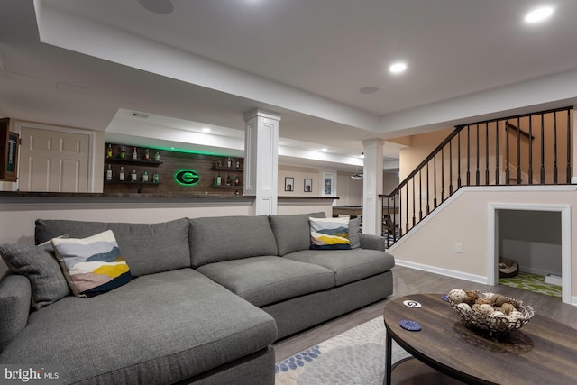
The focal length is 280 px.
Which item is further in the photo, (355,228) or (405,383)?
(355,228)

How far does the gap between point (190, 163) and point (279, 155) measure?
2.23 meters

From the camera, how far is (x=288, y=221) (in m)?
3.12

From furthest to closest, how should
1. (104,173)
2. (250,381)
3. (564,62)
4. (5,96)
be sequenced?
(104,173), (5,96), (564,62), (250,381)

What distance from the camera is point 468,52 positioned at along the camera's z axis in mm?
2680

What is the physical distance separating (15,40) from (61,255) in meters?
1.69

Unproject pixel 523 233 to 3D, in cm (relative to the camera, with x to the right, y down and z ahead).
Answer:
(375, 66, 448)

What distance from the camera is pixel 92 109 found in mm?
3887

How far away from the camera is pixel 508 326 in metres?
1.30

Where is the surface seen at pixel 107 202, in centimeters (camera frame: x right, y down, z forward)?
(-165, 9, 255)

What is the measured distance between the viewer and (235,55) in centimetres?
282

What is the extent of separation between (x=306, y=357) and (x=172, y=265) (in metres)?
1.23

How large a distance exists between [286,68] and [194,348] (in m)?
2.79

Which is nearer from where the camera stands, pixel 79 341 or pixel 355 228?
pixel 79 341

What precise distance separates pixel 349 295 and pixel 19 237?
8.94 ft

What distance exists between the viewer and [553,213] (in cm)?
411

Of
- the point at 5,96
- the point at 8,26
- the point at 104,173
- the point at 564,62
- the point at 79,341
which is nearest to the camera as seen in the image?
the point at 79,341

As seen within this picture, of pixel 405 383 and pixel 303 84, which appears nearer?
pixel 405 383

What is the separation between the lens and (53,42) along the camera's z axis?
6.95 ft

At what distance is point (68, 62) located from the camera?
2381mm

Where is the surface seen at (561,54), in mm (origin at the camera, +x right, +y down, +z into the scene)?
(2610, -1320, 2684)

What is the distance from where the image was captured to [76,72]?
2559 mm

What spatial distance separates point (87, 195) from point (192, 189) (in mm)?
4408
